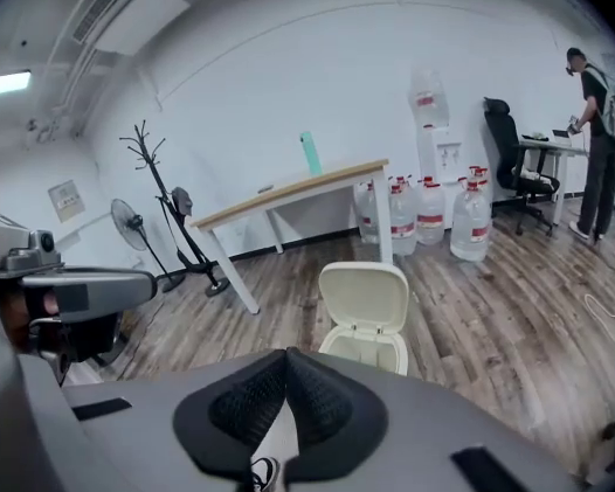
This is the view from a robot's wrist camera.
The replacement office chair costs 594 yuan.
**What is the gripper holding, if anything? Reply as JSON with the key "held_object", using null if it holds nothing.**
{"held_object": null}

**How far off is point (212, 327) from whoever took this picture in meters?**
about 1.29 metres

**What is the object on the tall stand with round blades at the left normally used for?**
Blowing air to cool people

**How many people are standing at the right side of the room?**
One

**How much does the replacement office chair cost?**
594 yuan

